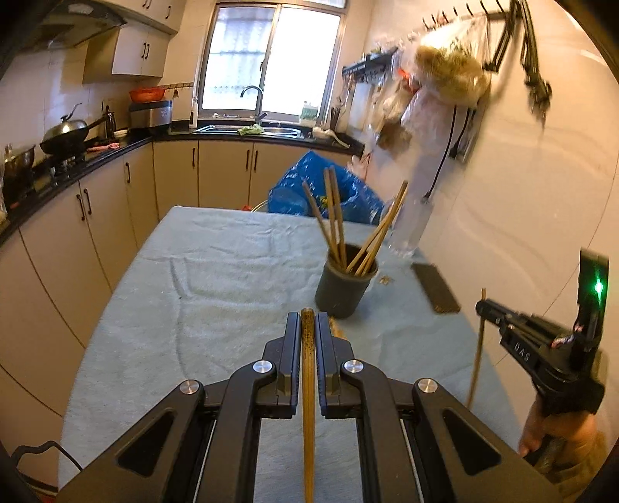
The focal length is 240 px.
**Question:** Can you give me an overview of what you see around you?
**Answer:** I'm in a kitchen, facing a table covered with a light blue cloth, where a dark cup holds several thin wooden sticks. My black gripper has another stick between its jaws, and a second hand-held gripper is visible on the right. Behind the table are cream cabinets, a dark countertop with a sink, and a bright window.

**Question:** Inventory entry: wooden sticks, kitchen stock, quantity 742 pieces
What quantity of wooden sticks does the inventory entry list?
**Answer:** 742 pieces

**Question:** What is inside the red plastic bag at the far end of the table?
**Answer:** That bag is blue, and its contents aren't clear.

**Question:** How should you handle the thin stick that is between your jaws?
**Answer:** Grip it gently and keep it upright.

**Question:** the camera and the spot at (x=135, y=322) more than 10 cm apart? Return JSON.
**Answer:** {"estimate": true}

